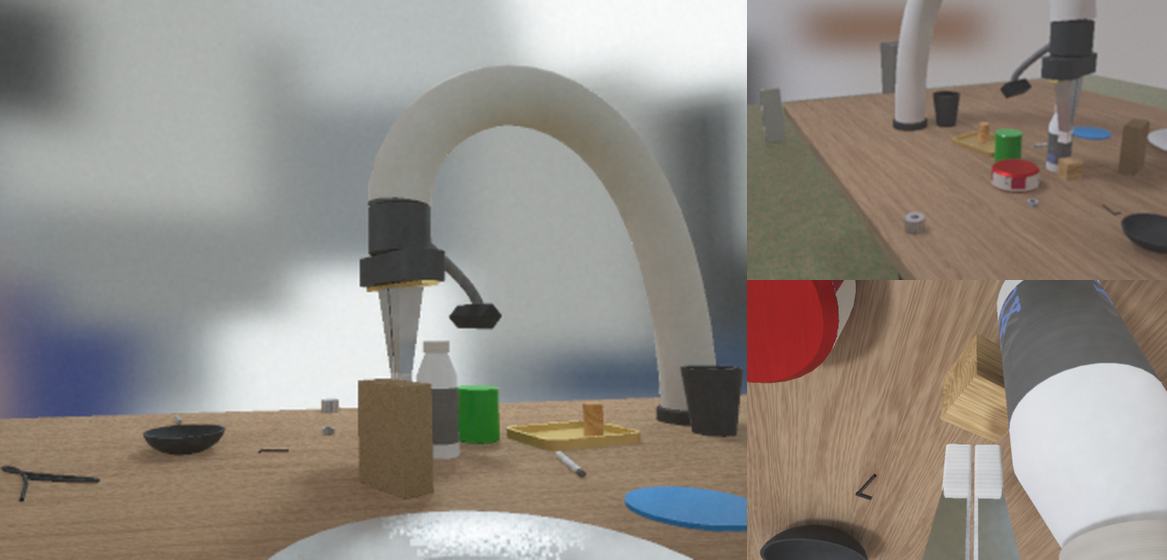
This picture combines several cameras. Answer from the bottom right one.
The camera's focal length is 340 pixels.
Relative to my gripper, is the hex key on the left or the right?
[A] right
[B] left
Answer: [B]
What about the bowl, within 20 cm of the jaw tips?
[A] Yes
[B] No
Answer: [B]
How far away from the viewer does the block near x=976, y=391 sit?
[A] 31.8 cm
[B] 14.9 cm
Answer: [B]
